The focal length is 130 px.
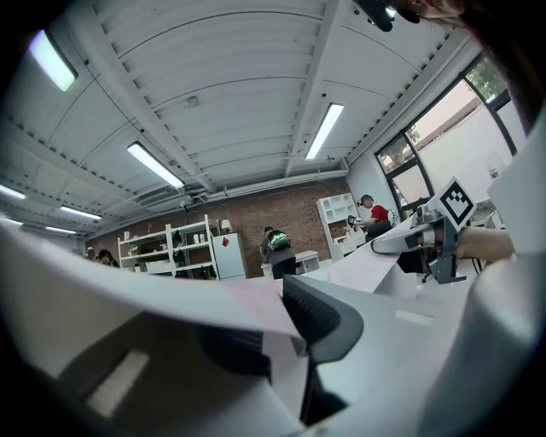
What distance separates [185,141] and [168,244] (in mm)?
2094

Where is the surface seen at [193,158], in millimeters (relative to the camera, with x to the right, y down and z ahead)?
(-1446, -1004, 1974)

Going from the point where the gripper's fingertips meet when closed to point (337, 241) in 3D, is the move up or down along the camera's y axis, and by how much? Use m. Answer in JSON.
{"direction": "down", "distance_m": 0.605}

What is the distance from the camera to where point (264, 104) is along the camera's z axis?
1.387 metres

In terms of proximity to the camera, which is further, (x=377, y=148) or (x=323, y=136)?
(x=377, y=148)

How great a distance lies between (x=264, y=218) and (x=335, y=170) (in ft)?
8.791

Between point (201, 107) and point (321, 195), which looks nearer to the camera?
point (201, 107)

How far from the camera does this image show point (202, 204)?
3.163 metres

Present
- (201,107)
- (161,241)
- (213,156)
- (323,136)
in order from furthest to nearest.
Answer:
(161,241) > (213,156) > (323,136) > (201,107)

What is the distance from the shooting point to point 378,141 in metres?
2.205

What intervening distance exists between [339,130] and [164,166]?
10.161ft

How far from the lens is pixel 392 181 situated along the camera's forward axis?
233.4cm

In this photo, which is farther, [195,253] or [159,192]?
[195,253]

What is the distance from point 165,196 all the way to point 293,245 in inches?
129.74

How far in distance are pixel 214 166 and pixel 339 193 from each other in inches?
132.98

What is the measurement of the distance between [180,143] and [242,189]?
161.7cm

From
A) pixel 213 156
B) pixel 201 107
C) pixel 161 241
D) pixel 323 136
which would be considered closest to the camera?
pixel 201 107

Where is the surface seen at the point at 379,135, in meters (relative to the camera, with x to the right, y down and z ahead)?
(2.226, -1.682, 2.017)

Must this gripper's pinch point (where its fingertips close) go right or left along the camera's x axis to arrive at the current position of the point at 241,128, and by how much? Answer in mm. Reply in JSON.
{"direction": "left", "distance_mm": 505}

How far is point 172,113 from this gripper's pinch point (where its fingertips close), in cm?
203.2

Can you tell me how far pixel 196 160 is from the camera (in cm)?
206.8

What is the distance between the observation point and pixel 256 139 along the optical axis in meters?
2.010

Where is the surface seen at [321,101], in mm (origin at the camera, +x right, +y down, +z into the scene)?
(679, -1627, 1446)

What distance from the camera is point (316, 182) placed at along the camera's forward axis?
355.2 cm

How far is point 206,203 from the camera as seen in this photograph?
125.22 inches

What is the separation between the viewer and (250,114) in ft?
4.904

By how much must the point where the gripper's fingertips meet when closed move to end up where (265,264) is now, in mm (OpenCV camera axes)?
(-192, 1029, 2573)
